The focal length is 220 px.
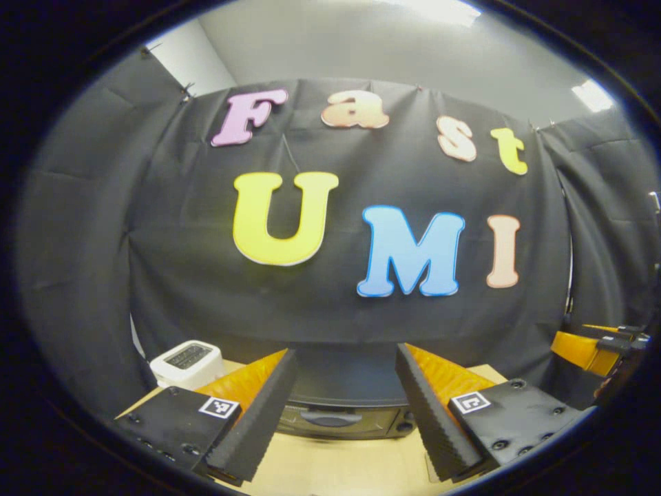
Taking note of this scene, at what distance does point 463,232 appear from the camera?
2.267 ft

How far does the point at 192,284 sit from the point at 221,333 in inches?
9.02

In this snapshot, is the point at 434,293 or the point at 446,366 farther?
the point at 434,293

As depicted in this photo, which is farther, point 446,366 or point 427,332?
point 427,332

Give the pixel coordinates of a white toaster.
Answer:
[186, 361]

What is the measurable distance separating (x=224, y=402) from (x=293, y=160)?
784mm

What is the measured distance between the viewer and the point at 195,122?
0.73 m

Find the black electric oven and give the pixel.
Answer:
(343, 406)

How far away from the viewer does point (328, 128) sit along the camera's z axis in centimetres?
71.1

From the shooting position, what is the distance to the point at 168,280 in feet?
2.24

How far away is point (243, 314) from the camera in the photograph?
0.69 meters

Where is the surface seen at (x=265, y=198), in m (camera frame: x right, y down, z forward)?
(-0.221, -0.192, 0.706)

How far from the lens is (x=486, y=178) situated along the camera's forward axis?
2.276ft

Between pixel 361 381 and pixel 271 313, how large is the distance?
427mm

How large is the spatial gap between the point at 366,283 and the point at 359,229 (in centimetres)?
19.5

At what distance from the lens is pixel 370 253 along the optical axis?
684 mm

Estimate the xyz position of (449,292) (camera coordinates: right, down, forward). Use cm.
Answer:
(41.8, 17.7, 68.2)

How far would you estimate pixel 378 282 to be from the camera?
2.214 ft
